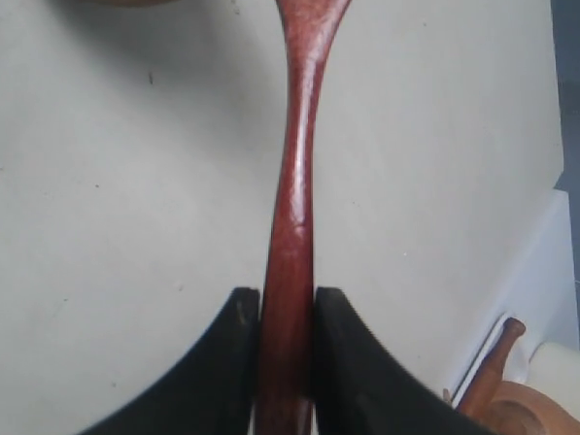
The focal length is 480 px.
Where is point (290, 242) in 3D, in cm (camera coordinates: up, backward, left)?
(-0.6, -10.7, 0.0)

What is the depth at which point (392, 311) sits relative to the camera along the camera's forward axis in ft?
1.40

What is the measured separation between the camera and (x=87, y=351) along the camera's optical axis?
0.23 meters

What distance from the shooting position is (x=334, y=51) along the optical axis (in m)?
0.30

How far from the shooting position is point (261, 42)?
25.7cm

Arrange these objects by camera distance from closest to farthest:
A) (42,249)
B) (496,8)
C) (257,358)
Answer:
1. (257,358)
2. (42,249)
3. (496,8)

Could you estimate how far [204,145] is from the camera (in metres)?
0.25

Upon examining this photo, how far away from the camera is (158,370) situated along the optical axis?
0.26 metres

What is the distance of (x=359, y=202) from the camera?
0.35 metres

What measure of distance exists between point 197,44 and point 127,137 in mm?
57

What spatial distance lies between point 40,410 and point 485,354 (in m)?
0.52

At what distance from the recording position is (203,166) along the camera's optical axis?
0.823ft

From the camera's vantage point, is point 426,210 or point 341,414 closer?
point 341,414

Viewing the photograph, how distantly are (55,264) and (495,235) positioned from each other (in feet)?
1.55

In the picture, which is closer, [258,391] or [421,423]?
[421,423]

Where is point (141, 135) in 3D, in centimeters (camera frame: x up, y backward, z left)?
(3.8, -22.3, 6.9)

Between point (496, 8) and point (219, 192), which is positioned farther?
point (496, 8)

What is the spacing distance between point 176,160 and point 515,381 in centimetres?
66.0

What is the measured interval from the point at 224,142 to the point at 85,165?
0.242 ft

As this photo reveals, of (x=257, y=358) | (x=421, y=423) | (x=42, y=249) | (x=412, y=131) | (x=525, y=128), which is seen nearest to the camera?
(x=421, y=423)

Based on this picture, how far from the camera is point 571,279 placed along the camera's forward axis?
804mm

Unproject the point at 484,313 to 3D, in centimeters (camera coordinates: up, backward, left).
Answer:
(-11.3, -57.6, -23.0)

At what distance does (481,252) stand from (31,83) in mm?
472
